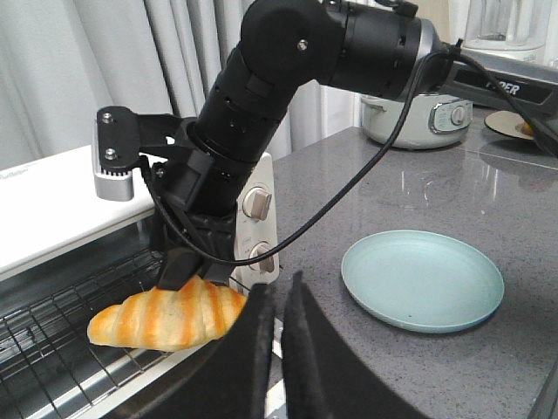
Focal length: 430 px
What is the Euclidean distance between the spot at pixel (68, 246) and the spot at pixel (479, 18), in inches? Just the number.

49.1

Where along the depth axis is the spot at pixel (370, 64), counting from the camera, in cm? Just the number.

27.1

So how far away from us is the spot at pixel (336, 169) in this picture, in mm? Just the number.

888

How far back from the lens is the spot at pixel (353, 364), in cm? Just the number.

7.6

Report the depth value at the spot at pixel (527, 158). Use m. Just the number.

0.882

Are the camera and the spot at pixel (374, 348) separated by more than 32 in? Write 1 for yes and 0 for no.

0

